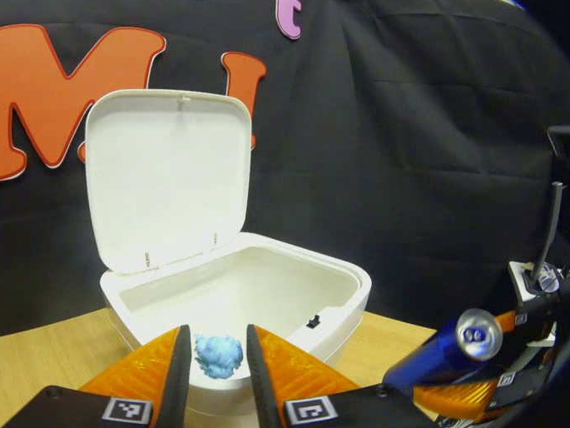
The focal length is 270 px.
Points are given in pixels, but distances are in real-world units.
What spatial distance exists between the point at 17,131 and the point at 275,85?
65.8cm

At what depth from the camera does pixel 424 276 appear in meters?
0.904

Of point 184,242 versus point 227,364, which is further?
point 184,242

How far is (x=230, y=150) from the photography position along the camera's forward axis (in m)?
0.280

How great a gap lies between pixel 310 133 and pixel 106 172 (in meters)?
0.699

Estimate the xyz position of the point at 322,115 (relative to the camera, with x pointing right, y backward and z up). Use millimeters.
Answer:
(134, -798, 352)

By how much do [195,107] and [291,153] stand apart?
0.573 metres

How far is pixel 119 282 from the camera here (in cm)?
20.4

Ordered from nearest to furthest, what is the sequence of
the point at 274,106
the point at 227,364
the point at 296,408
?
the point at 296,408
the point at 227,364
the point at 274,106

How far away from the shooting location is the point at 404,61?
28.59 inches

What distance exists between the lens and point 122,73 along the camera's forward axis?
0.345 m

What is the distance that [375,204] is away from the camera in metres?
0.836

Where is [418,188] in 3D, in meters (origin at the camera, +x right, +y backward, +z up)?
(0.434, -0.773, 0.089)

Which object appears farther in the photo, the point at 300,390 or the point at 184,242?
the point at 184,242

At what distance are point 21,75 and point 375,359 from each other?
92.2 cm

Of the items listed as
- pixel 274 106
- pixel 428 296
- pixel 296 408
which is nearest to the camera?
pixel 296 408

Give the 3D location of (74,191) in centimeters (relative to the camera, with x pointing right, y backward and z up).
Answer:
(-36.0, -35.5, 4.9)

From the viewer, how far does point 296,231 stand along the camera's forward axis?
2.797 ft

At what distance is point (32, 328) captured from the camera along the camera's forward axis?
327mm

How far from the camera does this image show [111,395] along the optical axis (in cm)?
5.7

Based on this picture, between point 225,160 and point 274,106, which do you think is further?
point 274,106

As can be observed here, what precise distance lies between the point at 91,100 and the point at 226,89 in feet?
1.057

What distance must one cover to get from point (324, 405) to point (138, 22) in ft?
2.002
